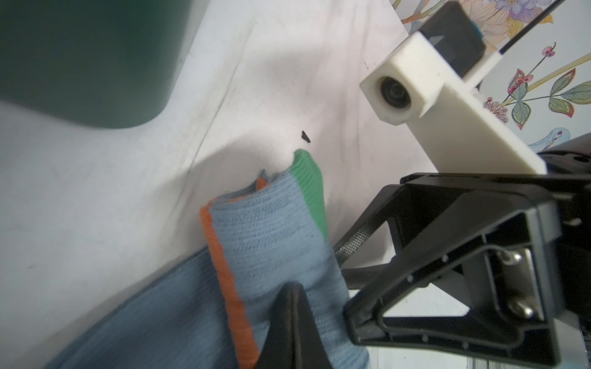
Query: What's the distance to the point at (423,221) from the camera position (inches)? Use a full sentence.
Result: The distance between the lens and the point at (423,221) is 5.3 in.
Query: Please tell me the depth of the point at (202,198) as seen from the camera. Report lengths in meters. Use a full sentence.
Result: Measured from the camera, the point at (202,198) is 0.106 m away.
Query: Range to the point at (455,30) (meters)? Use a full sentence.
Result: The depth of the point at (455,30) is 0.093 m.
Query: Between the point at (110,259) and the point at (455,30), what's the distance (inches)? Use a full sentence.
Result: As the crow flies, the point at (110,259) to the point at (455,30) is 6.8 in.
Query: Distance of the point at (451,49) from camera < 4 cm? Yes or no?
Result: no
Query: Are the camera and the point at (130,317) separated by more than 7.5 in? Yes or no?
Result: no
